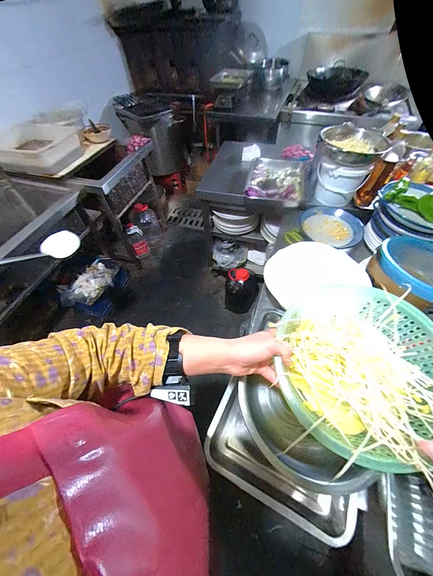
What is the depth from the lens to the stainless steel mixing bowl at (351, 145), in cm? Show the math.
Opposite edges: (320, 132), (386, 152)
Real size across the view ≈ 29.1 cm
Apparent size = √((386 - 320)² + (152 - 132)²) = 69 px
Focal length ≈ 220 px
Depth = focal length × real size / apparent size = 220 × 29.1 / 69 = 92.8 cm
